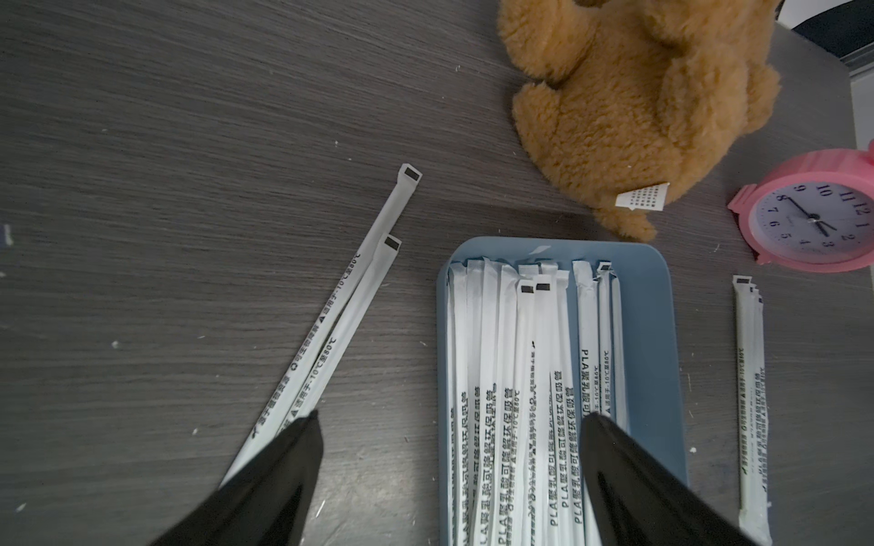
* **depth reading for the blue-grey storage box at [638, 262] (cm):** 24.5
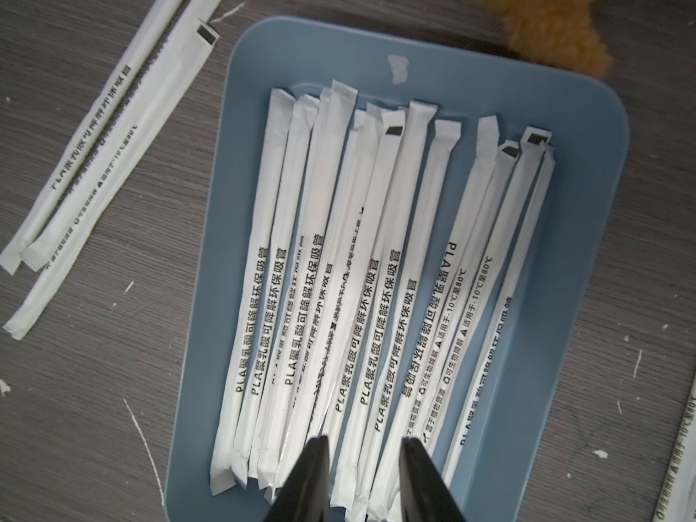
* **depth reading for the blue-grey storage box at [289, 54] (cm):** 15.3
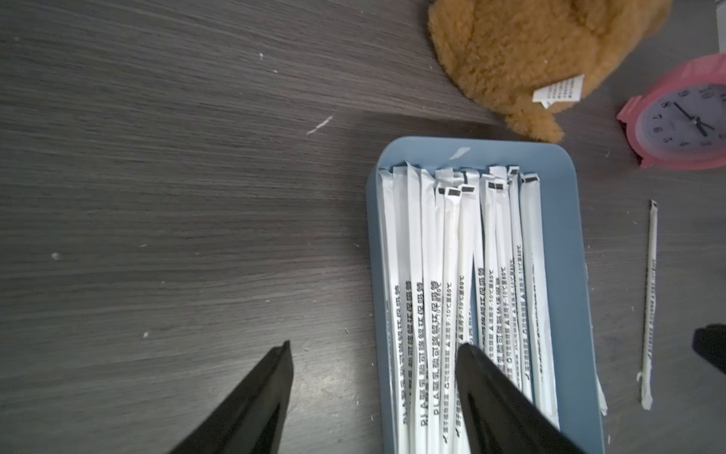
* **depth reading for the blue-grey storage box at [427, 152] (cm):** 18.4
